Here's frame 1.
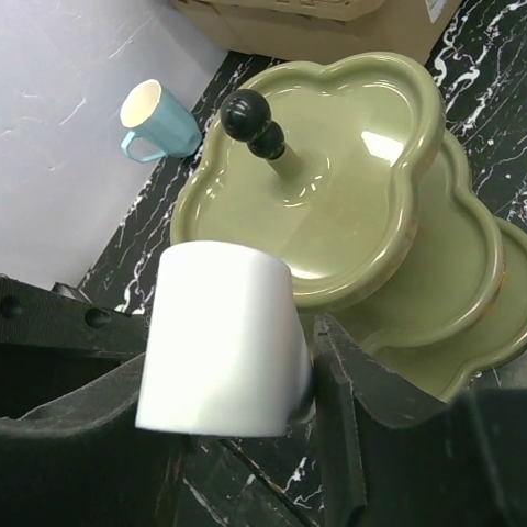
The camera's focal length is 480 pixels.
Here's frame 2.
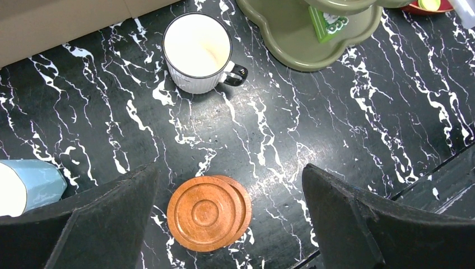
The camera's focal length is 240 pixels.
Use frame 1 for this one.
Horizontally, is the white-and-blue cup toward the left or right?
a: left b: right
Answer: a
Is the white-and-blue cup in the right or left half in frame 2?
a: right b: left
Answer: b
